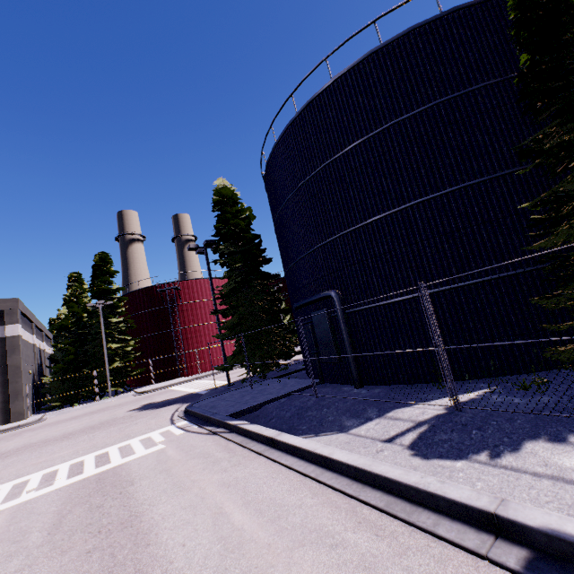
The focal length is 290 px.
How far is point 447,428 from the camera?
248 inches

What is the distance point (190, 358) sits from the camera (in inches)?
1420

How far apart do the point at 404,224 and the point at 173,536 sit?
1022 centimetres

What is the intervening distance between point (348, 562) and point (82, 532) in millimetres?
5073

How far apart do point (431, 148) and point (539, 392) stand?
788 centimetres

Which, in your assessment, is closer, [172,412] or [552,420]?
[552,420]

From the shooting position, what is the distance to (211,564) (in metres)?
3.83

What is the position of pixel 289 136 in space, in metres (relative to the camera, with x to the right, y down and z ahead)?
(0.11, -7.20, 13.75)

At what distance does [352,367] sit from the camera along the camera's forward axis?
11.1 meters

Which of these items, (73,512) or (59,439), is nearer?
(73,512)

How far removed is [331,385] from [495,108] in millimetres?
11677

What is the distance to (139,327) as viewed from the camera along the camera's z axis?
36.9 m

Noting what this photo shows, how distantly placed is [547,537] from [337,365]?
9604 mm

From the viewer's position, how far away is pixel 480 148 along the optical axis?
930cm

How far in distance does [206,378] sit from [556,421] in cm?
2763

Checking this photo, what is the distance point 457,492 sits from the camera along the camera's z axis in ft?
12.3

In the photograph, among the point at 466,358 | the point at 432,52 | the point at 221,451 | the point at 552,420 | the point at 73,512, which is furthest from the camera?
the point at 432,52

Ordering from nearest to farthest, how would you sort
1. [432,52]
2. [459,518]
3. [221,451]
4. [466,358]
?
[459,518]
[221,451]
[466,358]
[432,52]

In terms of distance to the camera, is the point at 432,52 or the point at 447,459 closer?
the point at 447,459

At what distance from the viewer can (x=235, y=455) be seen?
741cm

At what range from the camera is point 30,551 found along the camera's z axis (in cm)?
508

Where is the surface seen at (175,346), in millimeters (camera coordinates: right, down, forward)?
(-13897, 7423, 35719)

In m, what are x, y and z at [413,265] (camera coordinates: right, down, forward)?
(4.37, -0.73, 9.95)
